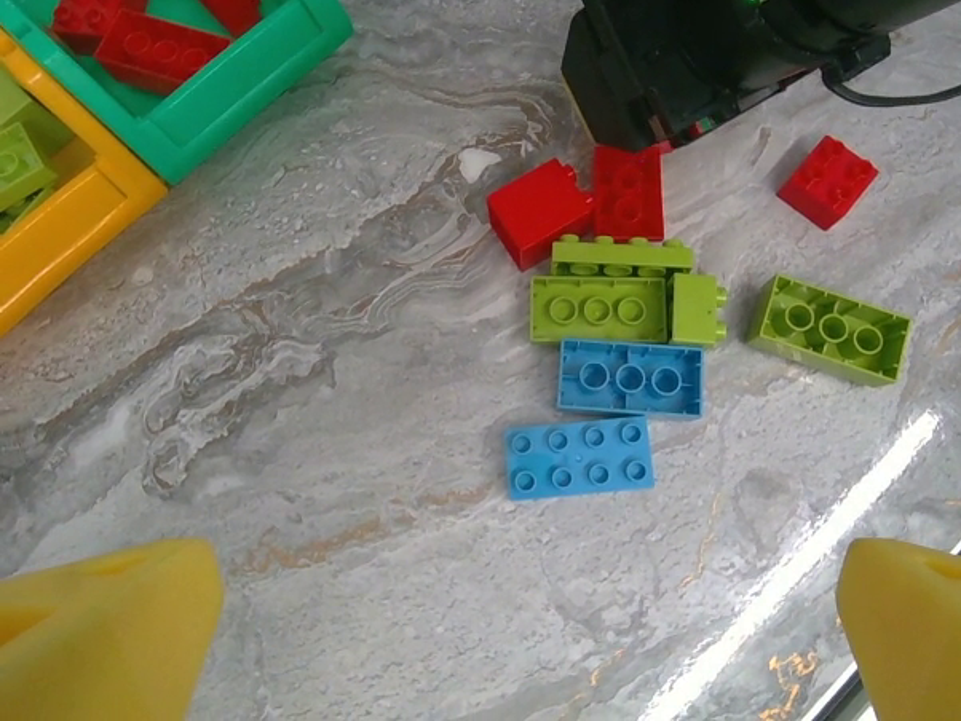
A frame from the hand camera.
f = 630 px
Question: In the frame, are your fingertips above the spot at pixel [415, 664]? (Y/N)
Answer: Y

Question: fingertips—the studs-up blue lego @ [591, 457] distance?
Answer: Approx. 7.3 in

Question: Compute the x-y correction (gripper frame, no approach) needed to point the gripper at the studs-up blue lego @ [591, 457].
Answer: 1.1 in right / 3.7 in down

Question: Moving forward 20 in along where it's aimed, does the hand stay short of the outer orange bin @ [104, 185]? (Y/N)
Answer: N

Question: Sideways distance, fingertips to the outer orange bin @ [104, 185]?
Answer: 7.6 in left

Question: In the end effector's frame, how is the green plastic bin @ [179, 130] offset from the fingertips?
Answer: 6.4 in left / 1.4 in up / 9.1 in forward

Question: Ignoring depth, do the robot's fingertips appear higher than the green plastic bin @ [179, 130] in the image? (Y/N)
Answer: N

